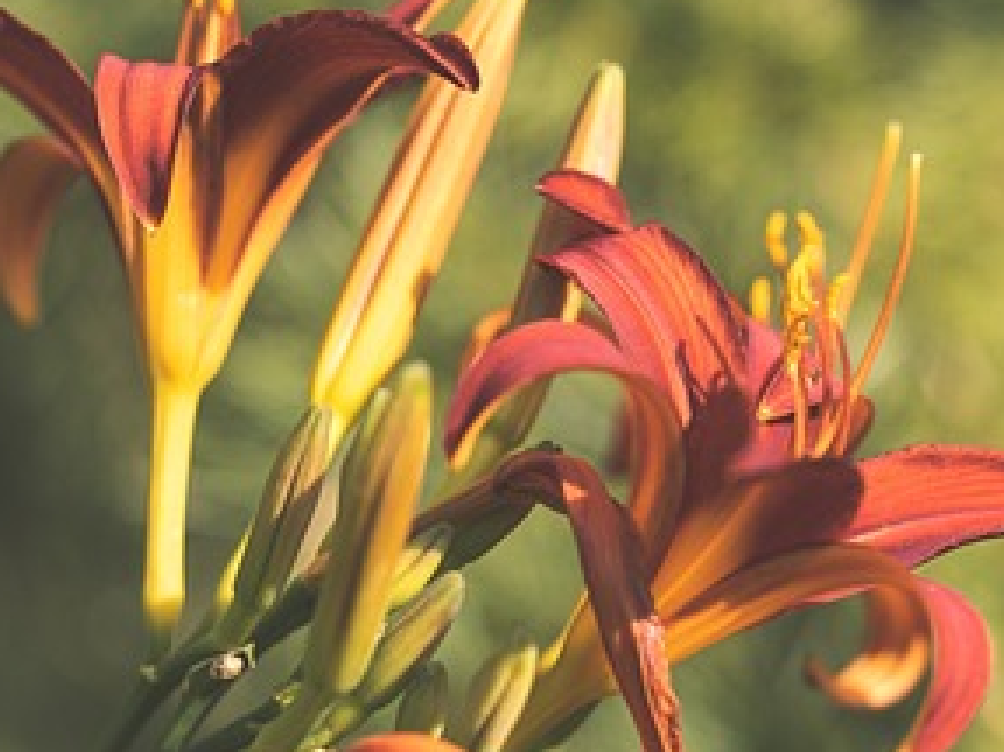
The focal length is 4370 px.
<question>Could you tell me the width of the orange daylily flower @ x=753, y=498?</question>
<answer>9.8cm</answer>
